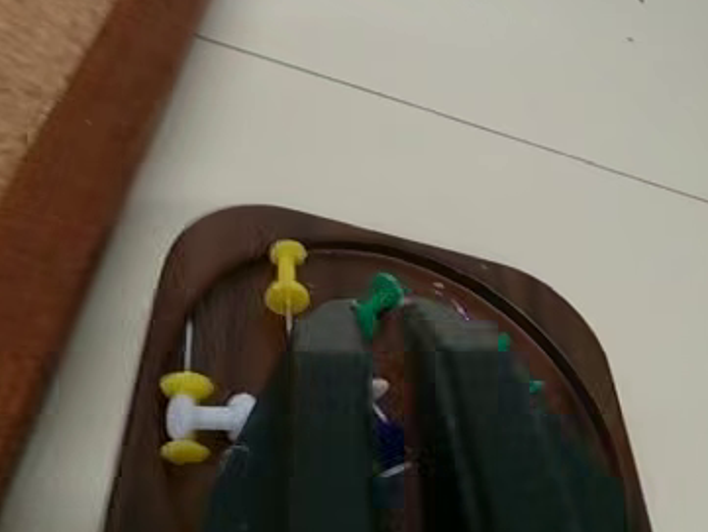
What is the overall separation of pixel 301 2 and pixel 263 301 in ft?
0.417

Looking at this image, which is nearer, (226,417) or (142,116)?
(226,417)

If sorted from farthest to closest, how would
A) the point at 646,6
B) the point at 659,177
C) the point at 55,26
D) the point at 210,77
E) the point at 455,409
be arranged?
the point at 646,6
the point at 659,177
the point at 210,77
the point at 55,26
the point at 455,409

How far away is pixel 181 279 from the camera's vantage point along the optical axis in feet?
0.443

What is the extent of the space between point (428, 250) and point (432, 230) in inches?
0.89

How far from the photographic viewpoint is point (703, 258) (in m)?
0.224

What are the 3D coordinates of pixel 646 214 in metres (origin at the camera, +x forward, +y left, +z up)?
(0.228, -0.084, 0.015)

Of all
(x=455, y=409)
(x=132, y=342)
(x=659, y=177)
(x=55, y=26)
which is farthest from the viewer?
(x=659, y=177)

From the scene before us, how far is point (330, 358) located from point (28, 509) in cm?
6.4

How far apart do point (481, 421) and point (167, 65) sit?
122 mm

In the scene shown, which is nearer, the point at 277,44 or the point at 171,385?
the point at 171,385

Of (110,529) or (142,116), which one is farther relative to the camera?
(142,116)

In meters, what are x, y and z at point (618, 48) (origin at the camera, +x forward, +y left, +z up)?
(0.294, -0.099, 0.082)

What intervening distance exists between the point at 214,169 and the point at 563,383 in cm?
8.8

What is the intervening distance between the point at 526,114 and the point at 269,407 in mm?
185

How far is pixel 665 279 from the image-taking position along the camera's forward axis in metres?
0.211

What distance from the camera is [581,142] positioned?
0.793 ft

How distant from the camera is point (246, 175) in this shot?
17.7cm

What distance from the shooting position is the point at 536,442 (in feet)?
0.218

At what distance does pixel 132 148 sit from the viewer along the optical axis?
0.144m

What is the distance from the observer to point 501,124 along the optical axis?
0.231 metres

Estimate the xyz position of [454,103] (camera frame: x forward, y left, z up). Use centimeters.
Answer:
(22.9, -2.9, 4.8)

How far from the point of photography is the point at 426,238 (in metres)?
0.187
